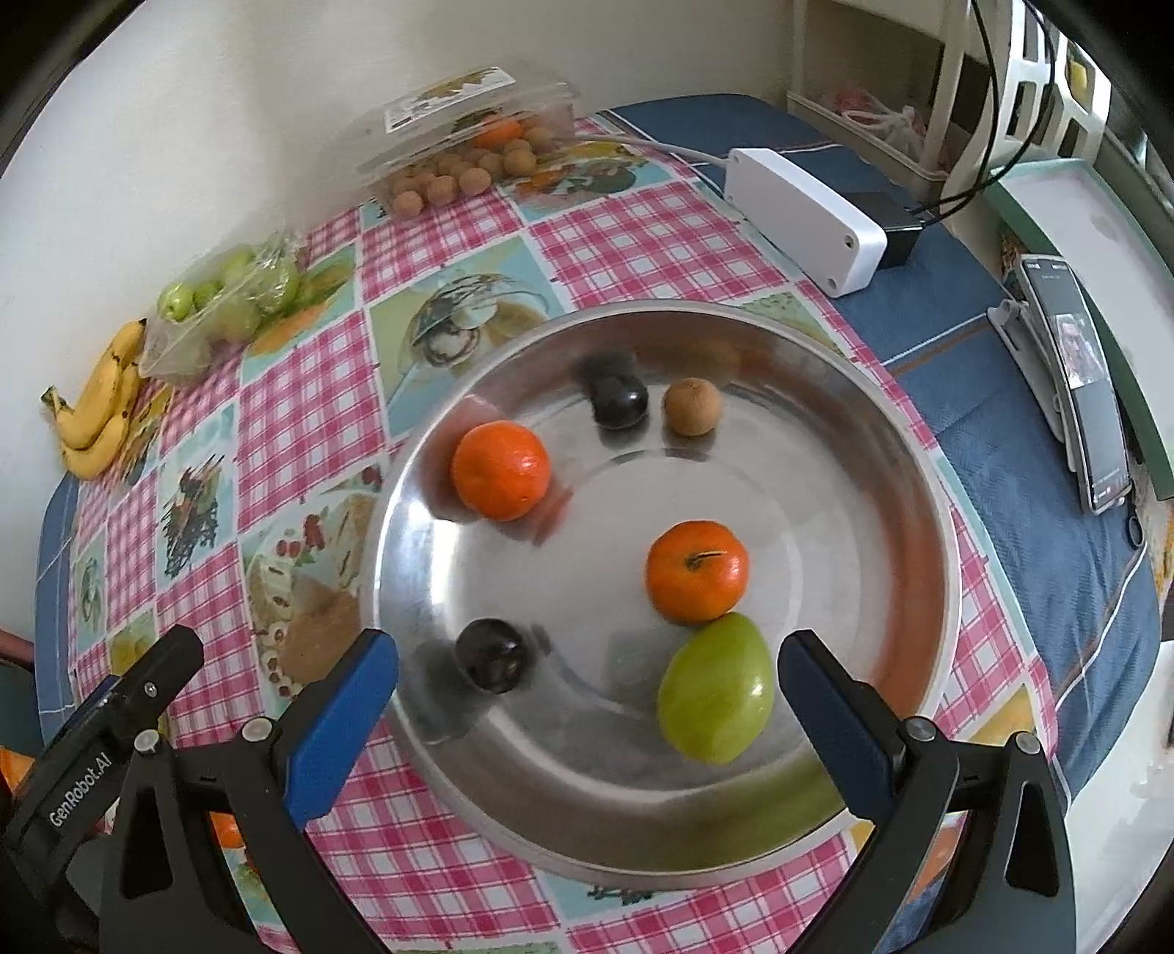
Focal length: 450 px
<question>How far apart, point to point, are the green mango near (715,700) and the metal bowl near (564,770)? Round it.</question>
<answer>0.07 meters</answer>
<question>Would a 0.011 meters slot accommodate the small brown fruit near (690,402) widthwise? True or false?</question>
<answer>false</answer>
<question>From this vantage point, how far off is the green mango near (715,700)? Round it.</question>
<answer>0.13 meters</answer>
